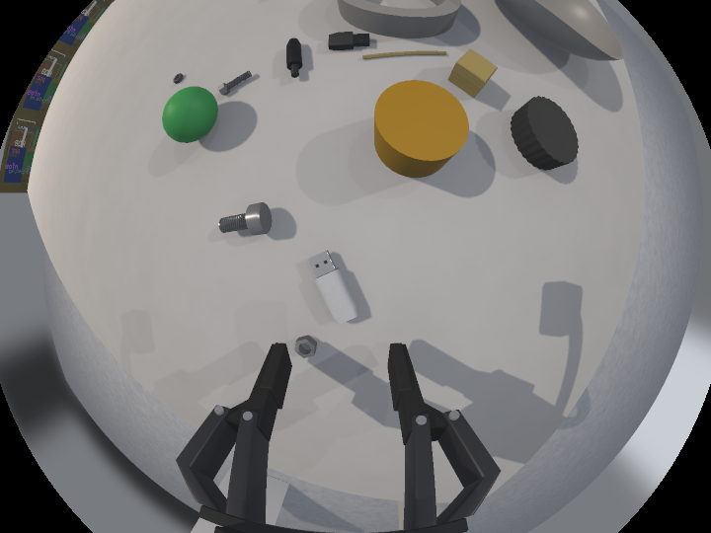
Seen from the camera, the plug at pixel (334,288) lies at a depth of 130 mm.
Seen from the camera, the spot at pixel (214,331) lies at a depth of 152 mm.
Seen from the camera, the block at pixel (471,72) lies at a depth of 95 mm.
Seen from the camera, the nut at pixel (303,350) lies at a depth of 144 mm.
